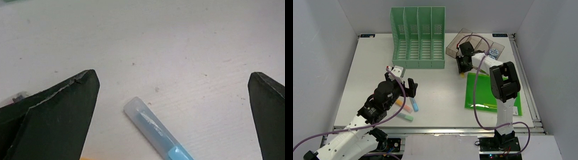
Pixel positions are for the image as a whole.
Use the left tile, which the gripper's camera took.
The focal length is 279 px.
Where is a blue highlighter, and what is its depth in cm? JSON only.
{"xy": [163, 140], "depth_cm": 31.4}
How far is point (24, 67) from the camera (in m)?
0.338
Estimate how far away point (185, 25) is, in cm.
38.9
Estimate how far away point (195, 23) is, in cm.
39.1
